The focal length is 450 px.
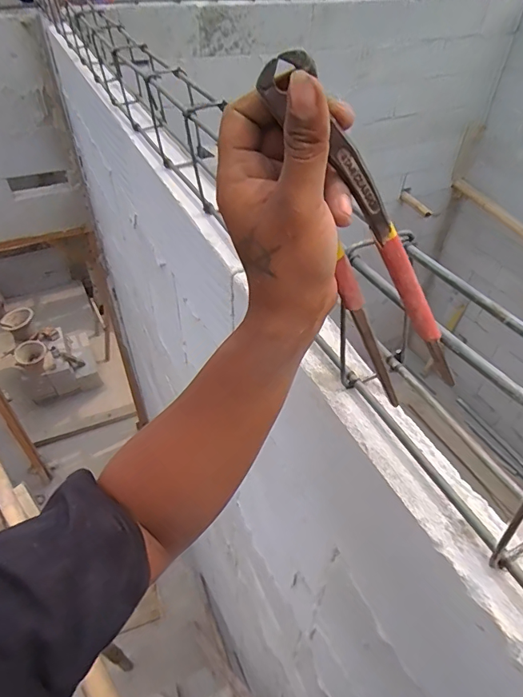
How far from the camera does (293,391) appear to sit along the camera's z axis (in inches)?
38.00

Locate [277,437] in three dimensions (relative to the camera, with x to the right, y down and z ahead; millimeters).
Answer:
(37, 200, 1002)

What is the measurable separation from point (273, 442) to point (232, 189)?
2.716 feet

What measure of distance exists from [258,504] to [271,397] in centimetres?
78.0

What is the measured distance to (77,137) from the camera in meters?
1.838

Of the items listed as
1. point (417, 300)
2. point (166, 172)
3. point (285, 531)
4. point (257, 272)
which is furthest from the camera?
point (285, 531)

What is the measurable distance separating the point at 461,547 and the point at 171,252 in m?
1.110

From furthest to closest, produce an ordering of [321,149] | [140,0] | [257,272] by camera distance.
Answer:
[140,0] > [257,272] > [321,149]

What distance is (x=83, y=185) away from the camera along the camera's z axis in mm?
2409

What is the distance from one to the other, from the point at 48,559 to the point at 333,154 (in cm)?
25.1

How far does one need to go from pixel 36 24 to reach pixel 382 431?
2140mm

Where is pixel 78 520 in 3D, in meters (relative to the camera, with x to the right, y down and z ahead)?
(-0.104, 0.098, 0.254)

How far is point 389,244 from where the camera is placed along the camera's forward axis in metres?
0.248

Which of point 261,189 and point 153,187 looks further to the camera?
point 153,187

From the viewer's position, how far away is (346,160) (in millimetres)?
226

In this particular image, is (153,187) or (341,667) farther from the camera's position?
(153,187)

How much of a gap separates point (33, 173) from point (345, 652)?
274.5cm

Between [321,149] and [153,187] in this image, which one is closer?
[321,149]

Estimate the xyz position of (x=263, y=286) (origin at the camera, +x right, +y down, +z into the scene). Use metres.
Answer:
(0.001, -0.033, 0.239)

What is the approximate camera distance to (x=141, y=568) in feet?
0.922

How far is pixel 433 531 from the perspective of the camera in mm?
334

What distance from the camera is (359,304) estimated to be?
0.894 feet

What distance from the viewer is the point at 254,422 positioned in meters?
0.284
